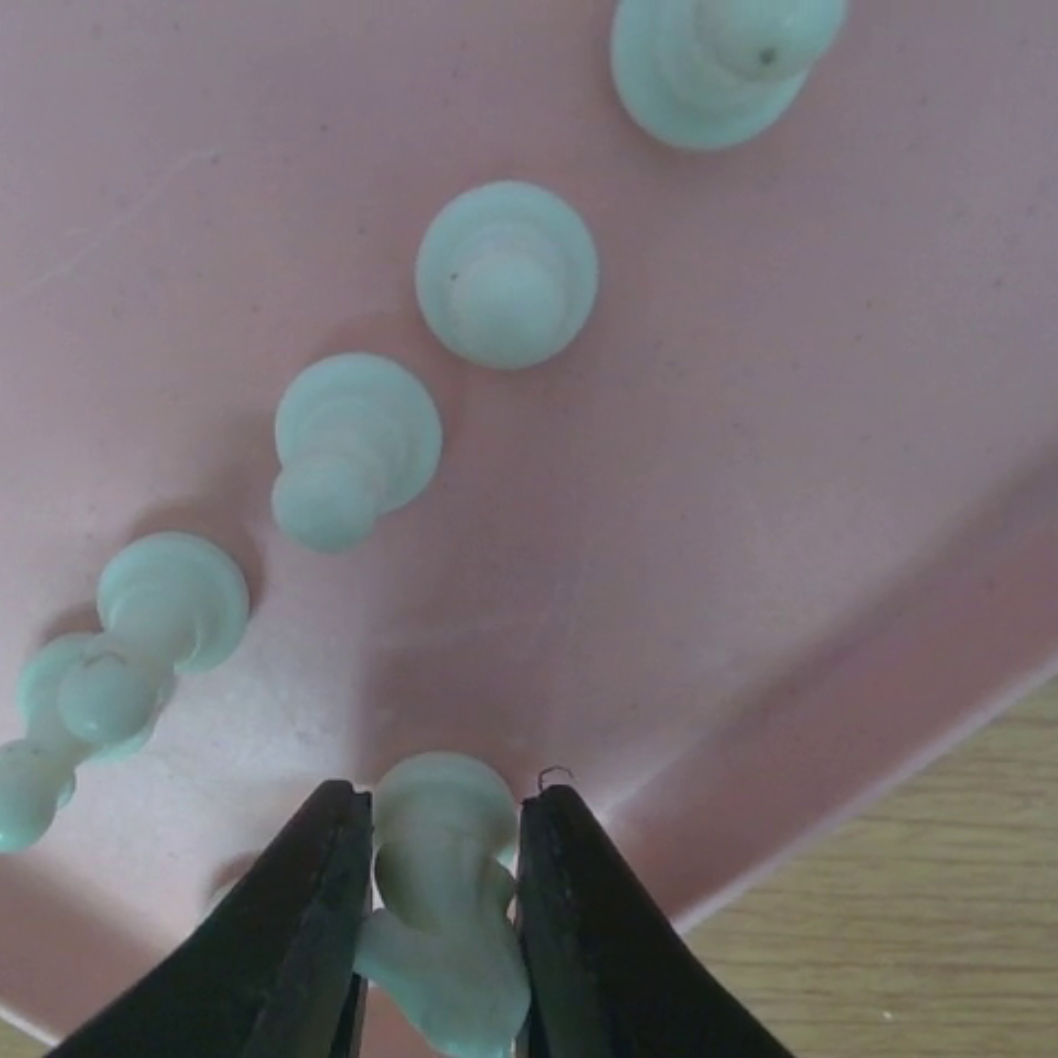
The estimated width of the white pawn at pixel x=358, y=419 is 1.5 centimeters.
The z-distance from the camera to the pink tray is 8.9 centimeters.
The distance between the lens and the white pawn at pixel x=358, y=419 is 7.7 centimeters.
